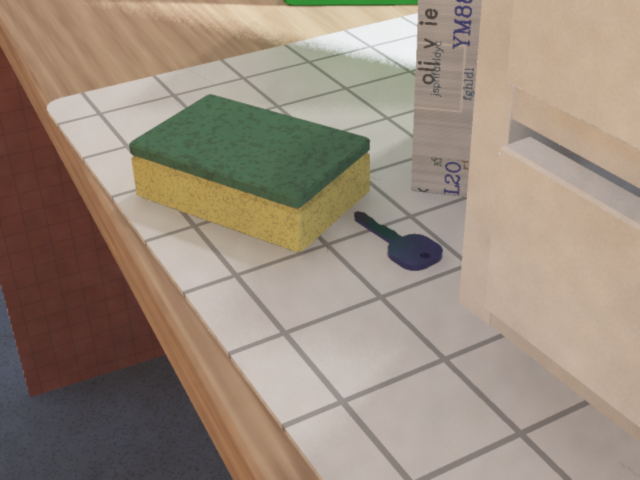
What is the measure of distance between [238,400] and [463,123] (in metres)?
0.153

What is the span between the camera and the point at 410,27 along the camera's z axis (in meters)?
0.574

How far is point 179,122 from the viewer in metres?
0.418

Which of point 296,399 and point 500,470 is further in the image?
point 296,399

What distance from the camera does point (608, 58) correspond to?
0.239m

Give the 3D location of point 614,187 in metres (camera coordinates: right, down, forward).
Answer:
(0.081, -0.014, 0.265)

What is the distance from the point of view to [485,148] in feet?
1.021

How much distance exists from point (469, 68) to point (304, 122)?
7.7 centimetres

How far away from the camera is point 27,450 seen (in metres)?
1.447

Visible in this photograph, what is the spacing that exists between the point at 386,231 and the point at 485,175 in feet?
0.263

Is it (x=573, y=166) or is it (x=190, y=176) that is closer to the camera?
(x=573, y=166)

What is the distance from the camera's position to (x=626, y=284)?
0.851 ft

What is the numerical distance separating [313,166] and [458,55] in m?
0.072

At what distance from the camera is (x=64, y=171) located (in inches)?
53.91

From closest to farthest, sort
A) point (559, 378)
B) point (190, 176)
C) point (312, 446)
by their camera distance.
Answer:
point (312, 446) < point (559, 378) < point (190, 176)

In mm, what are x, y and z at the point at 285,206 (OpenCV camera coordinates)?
(-13, -13, 372)

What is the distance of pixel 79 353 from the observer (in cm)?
154.2

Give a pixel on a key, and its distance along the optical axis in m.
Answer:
(405, 246), 0.379 m
